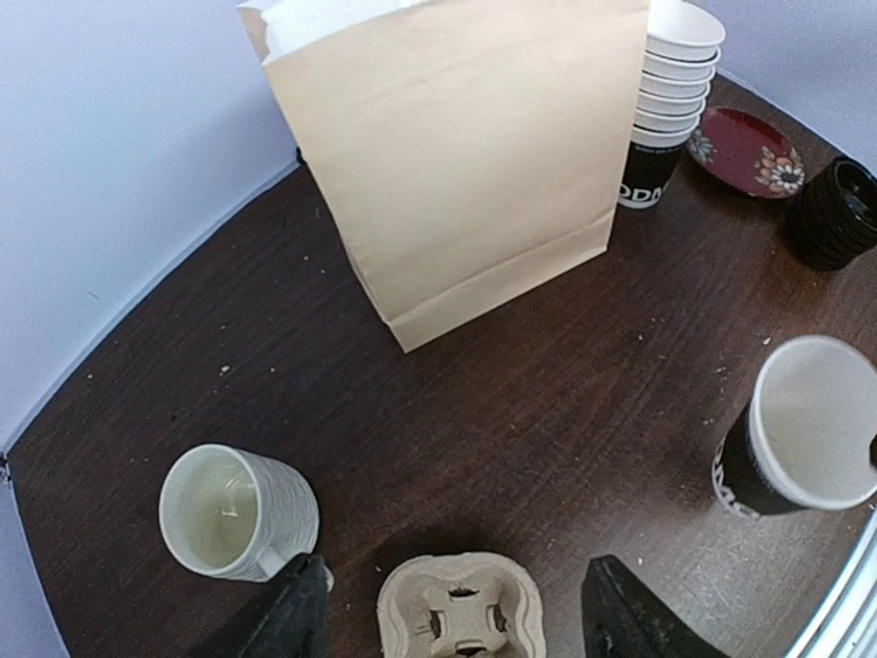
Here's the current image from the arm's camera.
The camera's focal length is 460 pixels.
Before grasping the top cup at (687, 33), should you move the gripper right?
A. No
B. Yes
B.

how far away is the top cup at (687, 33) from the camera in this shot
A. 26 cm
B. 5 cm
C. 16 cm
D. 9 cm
A.

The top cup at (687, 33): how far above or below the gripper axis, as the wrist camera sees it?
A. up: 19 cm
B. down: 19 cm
A.

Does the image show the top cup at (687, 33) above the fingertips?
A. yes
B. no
A.

